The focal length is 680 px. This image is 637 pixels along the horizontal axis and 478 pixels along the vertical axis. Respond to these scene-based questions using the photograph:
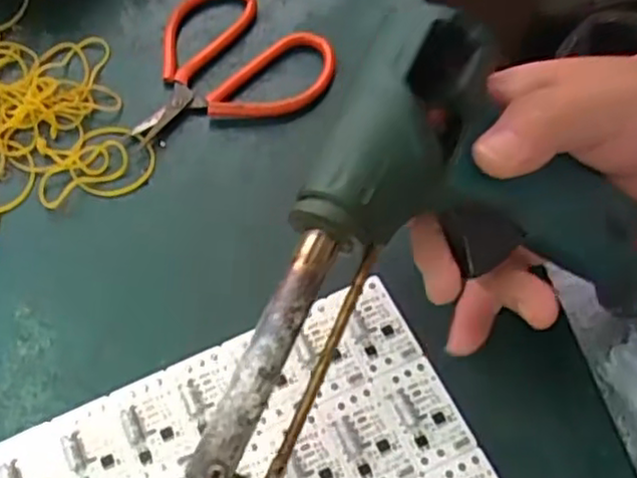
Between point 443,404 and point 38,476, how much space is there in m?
0.165

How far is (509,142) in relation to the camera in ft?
0.768

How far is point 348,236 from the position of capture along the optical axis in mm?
219

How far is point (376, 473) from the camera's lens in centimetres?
27.8

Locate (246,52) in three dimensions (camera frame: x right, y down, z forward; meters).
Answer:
(-0.040, -0.102, 0.366)

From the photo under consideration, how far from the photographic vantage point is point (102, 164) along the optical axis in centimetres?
32.9

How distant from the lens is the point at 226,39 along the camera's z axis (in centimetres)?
35.9

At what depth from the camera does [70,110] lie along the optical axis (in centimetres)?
33.5

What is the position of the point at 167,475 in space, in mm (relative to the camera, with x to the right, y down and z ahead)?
(-61, 93, 271)

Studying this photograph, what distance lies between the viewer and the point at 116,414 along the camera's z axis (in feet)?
0.914

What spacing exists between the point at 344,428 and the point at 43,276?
149 mm

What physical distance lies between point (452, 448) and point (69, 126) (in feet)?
0.767

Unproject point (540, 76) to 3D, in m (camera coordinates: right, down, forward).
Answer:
(0.082, -0.061, 0.264)

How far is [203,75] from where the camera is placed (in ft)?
1.163

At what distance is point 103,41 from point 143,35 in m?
0.022

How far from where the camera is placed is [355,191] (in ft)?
0.710

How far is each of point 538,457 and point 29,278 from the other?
0.229 metres

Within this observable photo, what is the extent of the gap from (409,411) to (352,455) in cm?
2.9
